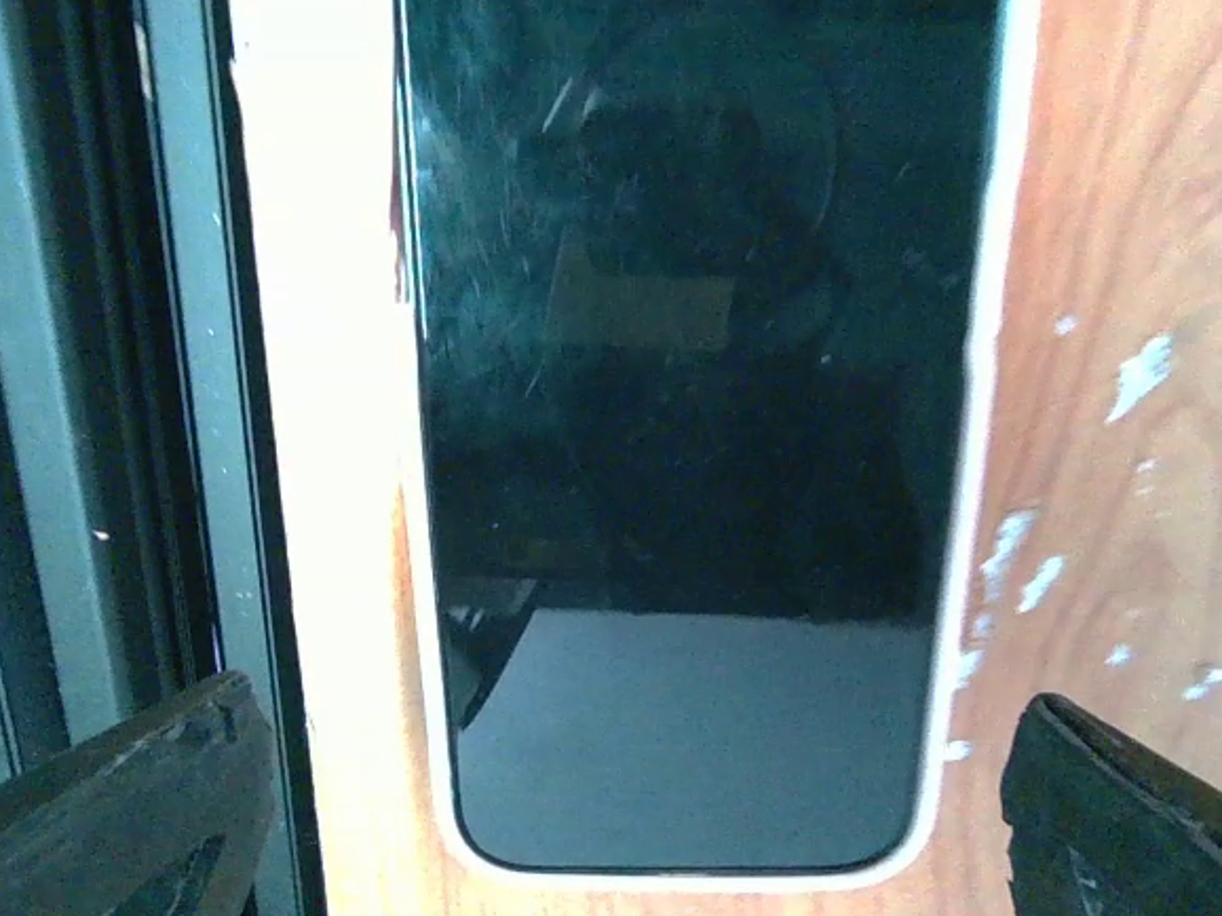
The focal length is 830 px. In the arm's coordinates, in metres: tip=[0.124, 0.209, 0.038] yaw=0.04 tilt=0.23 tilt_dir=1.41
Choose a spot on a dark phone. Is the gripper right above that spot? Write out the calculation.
Dark phone: pixel (699, 153)
Going straight down, the gripper lands at: (636, 624)
Offset right in the picture ≈ 0.009 m
Offset up in the picture ≈ 0.064 m
Picture right, in the arm's axes = (cos(yaw), sin(yaw)) = (cos(0.04), sin(0.04)) = (0.999, 0.040)
Picture up, in the arm's axes = (-sin(yaw), cos(yaw)) = (-0.040, 0.999)
Move = offset right · picture right + offset up · picture up = 0.009 · (0.999, 0.040) + 0.064 · (-0.040, 0.999) = (0.006, 0.064) m
New position = tip + move = (0.124, 0.209) + (0.006, 0.064) = (0.130, 0.273) m
Length of the move = √(0.006² + 0.064²) = 0.064 m
Lined up (within 0.02 m)? 0.064 ≥ 0.02, so no
